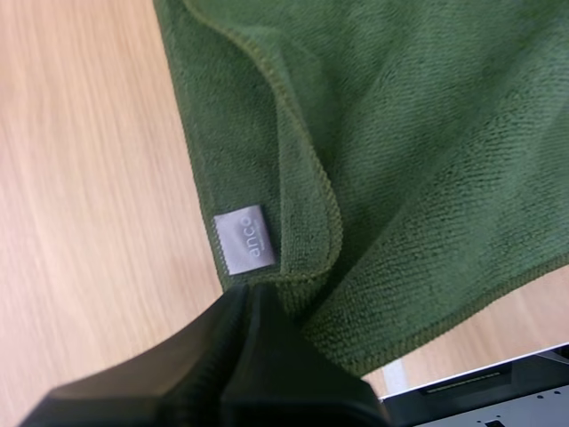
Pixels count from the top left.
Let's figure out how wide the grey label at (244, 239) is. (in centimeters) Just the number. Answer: 2.5
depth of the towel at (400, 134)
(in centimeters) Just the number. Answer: 19.1
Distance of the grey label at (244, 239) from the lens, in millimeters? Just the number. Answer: 180
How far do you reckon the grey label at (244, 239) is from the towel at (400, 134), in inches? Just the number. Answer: 4.0
